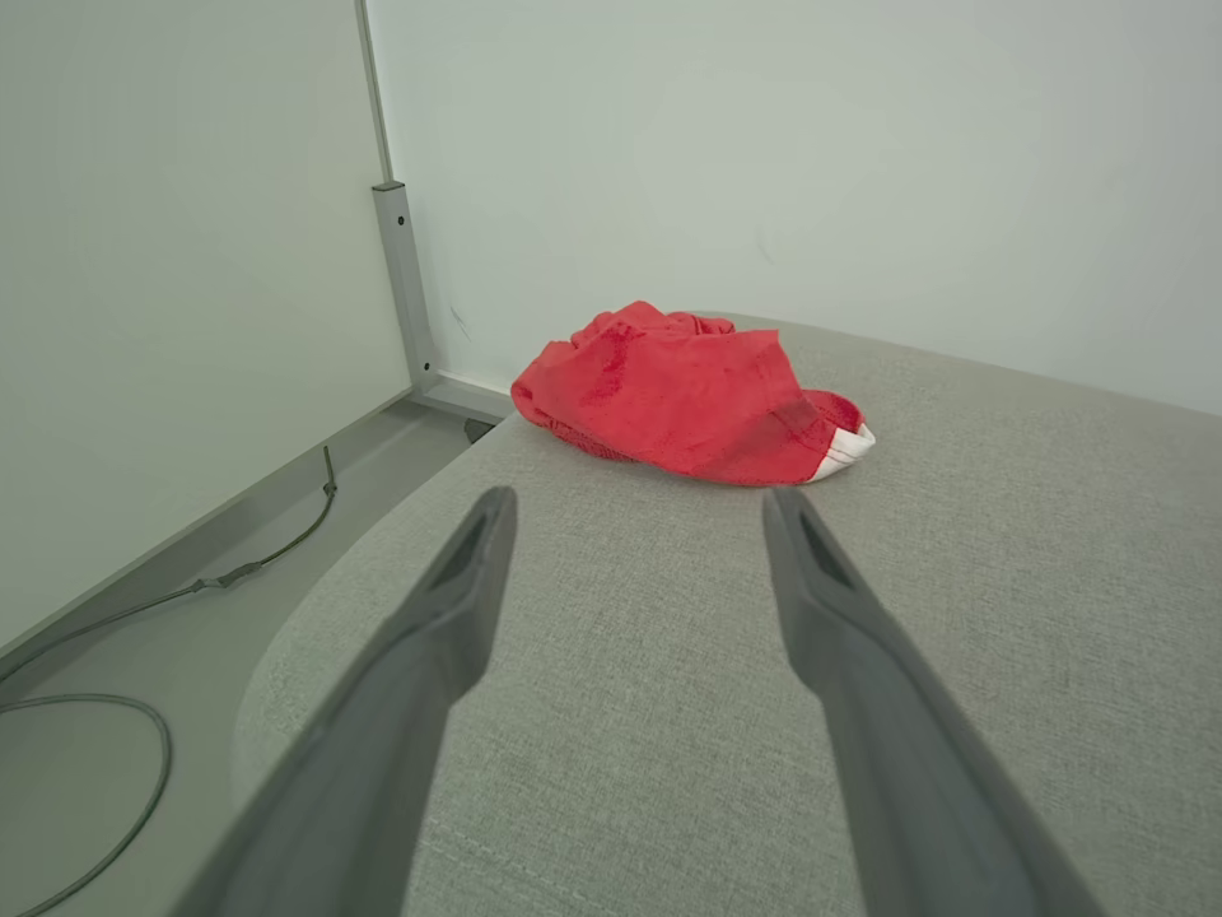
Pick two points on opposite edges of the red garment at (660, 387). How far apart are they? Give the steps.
Real size ≈ 19.6 cm
Endpoints: (534, 360), (874, 435)
Apparent size = √((874 - 534)² + (435 - 360)²) = 348 px
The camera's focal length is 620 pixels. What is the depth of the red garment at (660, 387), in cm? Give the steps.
Distance = focal length · real size / apparent size = 620 · 19.6 / 348 = 34.9 cm
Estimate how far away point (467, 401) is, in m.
0.945
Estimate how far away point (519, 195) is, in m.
0.791
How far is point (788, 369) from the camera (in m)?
0.304
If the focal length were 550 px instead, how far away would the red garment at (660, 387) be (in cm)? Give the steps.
Distance = focal length · real size / apparent size = 550 · 19.6 / 348 = 31.0 cm
